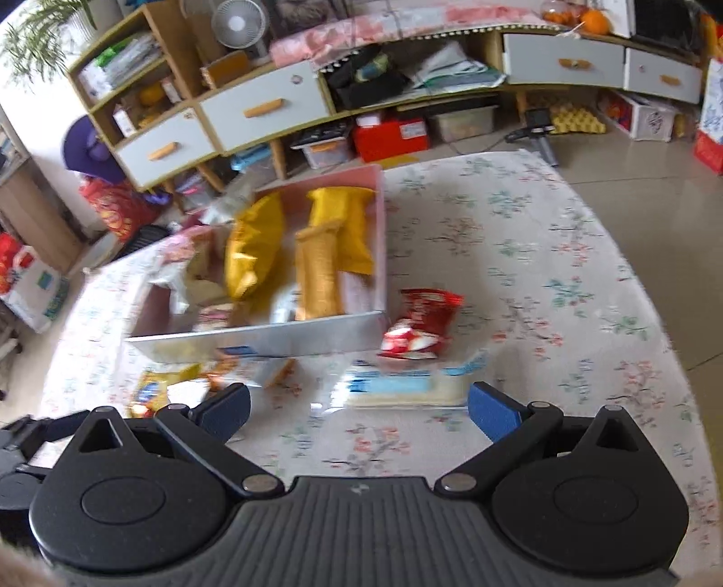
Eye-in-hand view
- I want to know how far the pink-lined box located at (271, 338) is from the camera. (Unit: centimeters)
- About 23.6 cm.
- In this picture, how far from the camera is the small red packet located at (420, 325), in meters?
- Estimated at 0.214 m.
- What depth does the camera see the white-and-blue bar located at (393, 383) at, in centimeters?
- 19.8 cm, roughly.
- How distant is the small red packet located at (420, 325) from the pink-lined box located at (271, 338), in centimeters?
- About 10.5 cm, straight-line.
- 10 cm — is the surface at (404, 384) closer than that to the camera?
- No.
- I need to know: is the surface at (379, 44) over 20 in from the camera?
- Yes.
